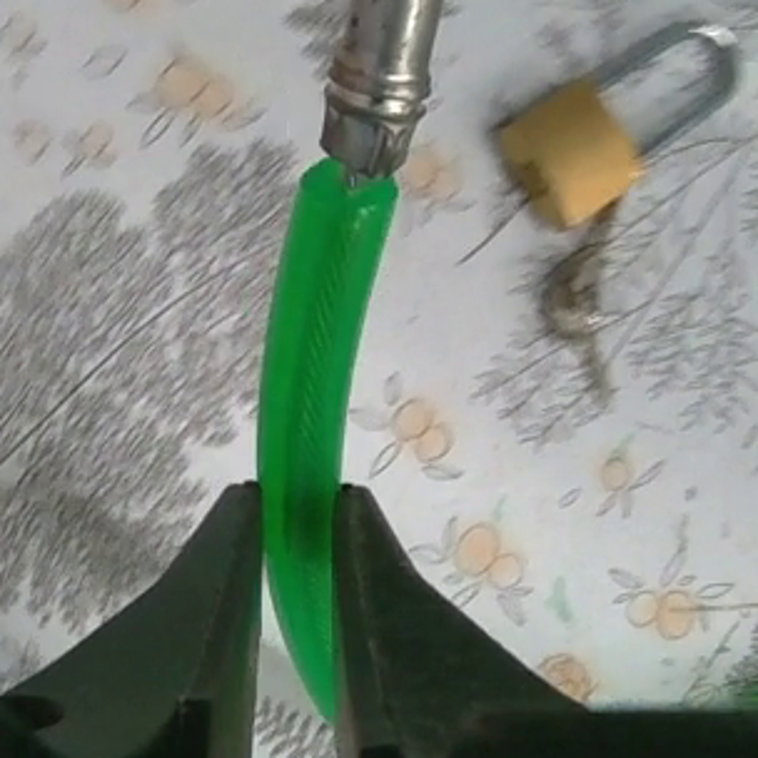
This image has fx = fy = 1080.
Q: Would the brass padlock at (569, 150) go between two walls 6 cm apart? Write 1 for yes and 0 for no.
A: 1
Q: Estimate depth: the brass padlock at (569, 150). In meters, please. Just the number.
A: 0.257
